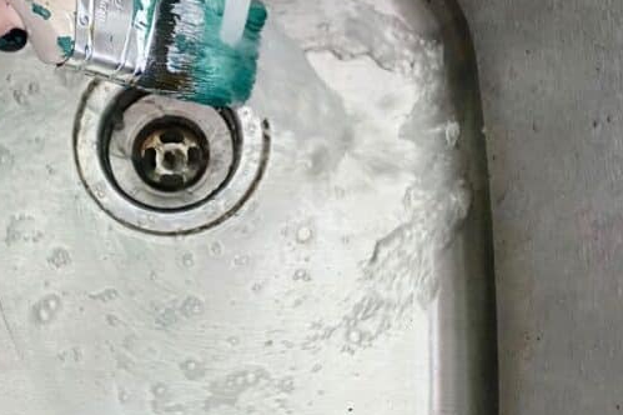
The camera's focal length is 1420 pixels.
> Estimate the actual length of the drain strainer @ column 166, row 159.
11.2 cm.
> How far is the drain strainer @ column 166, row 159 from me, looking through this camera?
83.6 cm.
